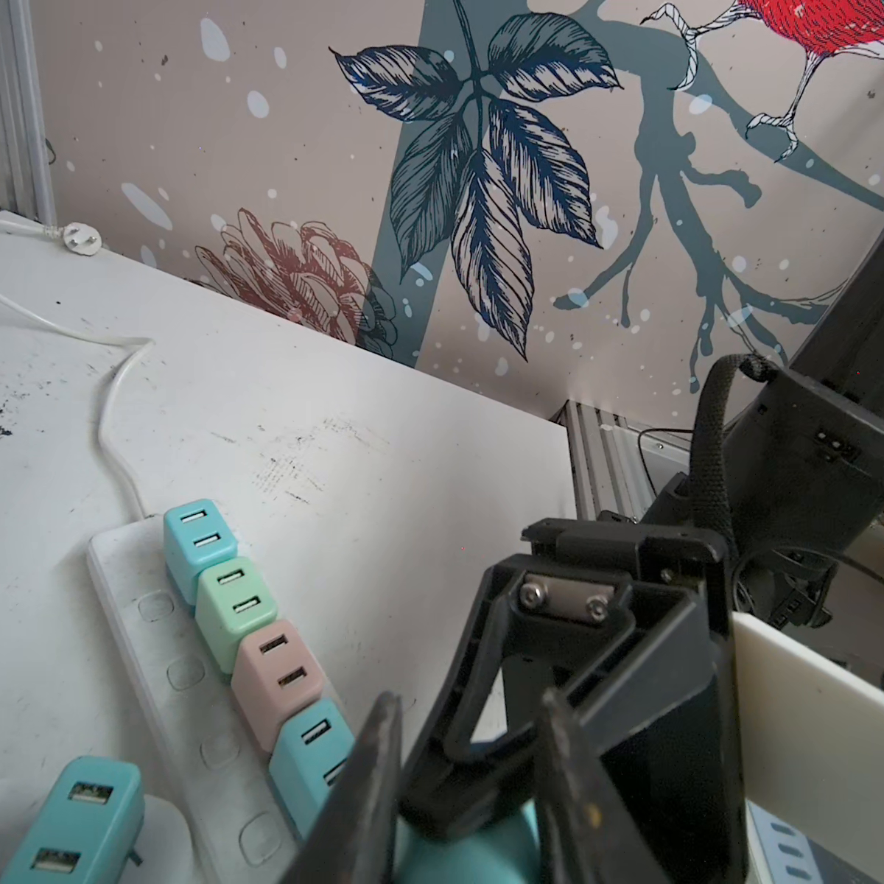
After a vertical flip (top swapped with bottom), which half of the image would the plug seen at 276,673 be in, left or right? left
After turning the picture upside down, would the light blue socket cube seen at 198,541 end up nearer the top edge than the teal charger seen at 316,738? no
